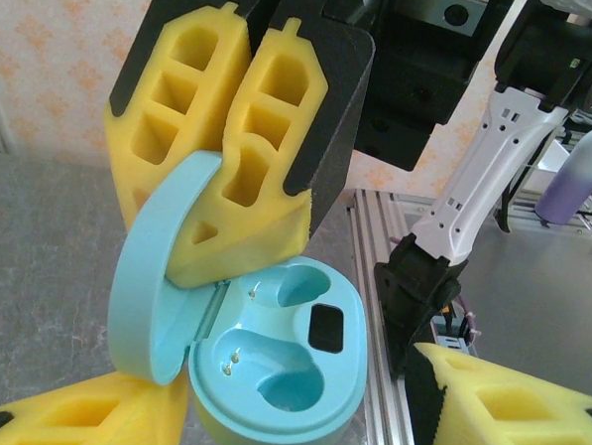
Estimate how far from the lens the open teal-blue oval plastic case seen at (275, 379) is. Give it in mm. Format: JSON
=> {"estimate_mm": 87}
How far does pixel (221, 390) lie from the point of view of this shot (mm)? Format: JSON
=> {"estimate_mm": 77}
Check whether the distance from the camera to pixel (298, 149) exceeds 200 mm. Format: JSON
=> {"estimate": false}
